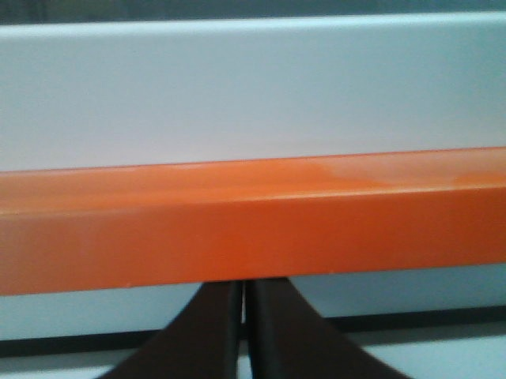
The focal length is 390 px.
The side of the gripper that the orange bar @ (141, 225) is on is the left.
